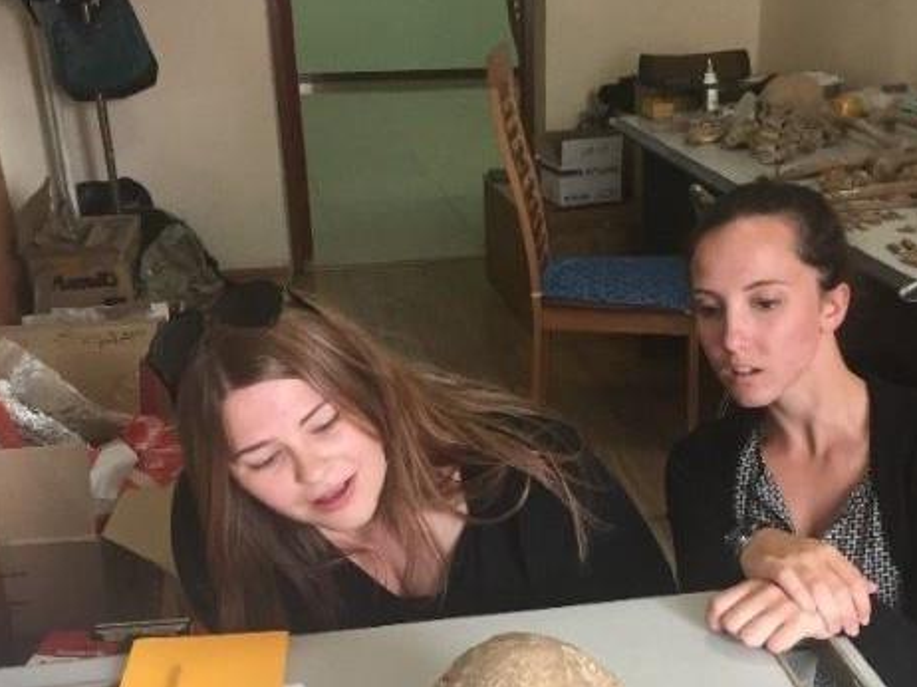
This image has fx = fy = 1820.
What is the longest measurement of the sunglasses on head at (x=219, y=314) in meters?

My estimate is 0.15 m.

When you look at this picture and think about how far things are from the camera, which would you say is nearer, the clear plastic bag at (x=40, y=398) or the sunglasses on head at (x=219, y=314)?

Going with the sunglasses on head.

